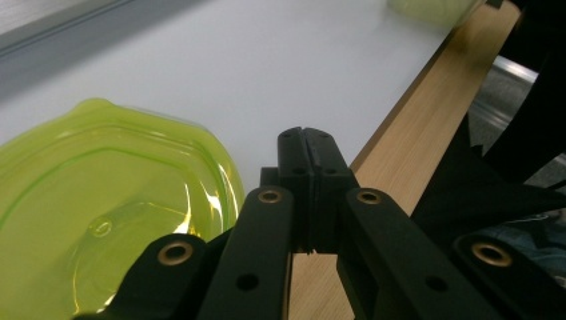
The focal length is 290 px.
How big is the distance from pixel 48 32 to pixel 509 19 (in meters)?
0.51

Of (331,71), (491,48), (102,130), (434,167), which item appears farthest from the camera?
(491,48)

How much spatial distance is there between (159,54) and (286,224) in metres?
0.22

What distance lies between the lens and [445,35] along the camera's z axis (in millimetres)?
314

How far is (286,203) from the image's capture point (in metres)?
0.08

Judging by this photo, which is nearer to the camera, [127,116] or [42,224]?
[42,224]

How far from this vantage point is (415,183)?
227 mm

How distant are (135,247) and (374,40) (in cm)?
27.3

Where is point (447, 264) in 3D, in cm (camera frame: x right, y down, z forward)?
(3.2, 2.0, 5.5)

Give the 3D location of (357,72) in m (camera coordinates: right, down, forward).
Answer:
(0.067, -0.079, 0.260)

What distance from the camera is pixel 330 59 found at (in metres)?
0.26

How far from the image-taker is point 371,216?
0.07 m

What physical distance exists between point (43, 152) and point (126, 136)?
0.05 meters

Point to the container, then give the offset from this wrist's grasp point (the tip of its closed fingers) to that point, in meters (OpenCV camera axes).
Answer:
[100,214], offset (-0.114, 0.029, 0.053)

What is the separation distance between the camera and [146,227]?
0.538 feet

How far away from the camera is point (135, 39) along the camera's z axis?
0.24 metres

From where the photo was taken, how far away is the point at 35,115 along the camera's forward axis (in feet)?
0.63

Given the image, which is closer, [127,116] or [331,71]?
[127,116]
